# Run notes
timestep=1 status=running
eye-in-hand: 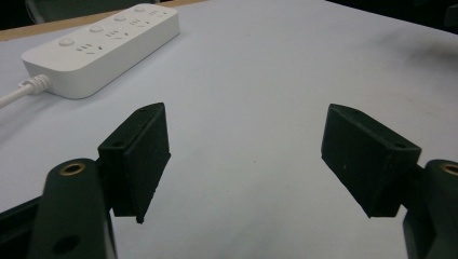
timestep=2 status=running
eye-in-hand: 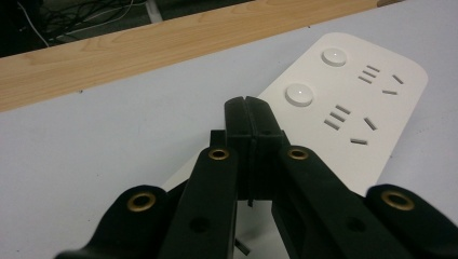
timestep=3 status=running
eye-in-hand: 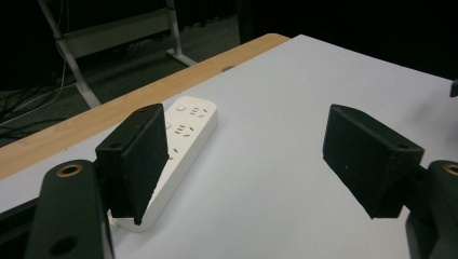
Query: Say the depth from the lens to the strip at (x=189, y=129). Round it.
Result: 0.32 m
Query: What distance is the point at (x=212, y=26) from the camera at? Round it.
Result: 2.54 m
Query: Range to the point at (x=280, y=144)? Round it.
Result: 0.34 m
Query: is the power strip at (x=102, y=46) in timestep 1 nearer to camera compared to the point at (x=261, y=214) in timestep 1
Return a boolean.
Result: False
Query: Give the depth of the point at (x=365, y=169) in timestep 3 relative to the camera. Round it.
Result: 0.08 m
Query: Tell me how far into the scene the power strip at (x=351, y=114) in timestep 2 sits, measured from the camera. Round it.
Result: 0.12 m
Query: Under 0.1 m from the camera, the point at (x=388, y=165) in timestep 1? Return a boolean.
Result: True
